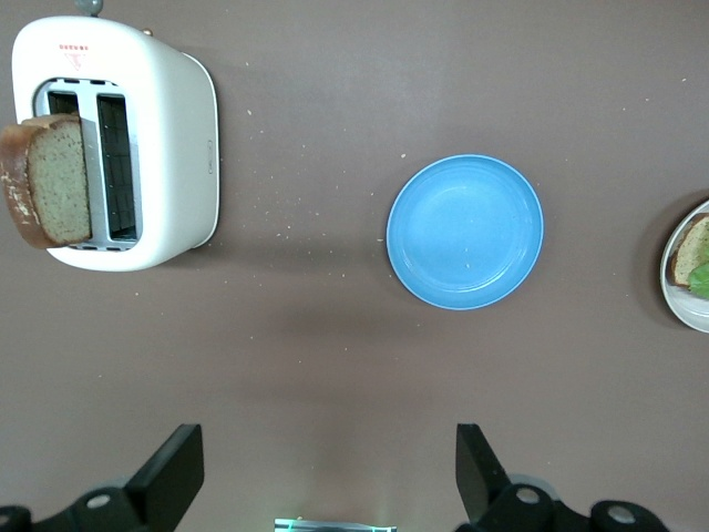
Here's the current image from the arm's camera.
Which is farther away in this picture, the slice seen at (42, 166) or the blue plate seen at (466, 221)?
The blue plate lies farther out.
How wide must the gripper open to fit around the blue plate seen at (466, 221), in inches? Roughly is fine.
Somewhere near 8 in.
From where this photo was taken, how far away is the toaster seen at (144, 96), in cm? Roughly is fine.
Depth: 37 cm.
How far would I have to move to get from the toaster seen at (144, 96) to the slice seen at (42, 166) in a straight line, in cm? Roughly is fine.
Around 10 cm.
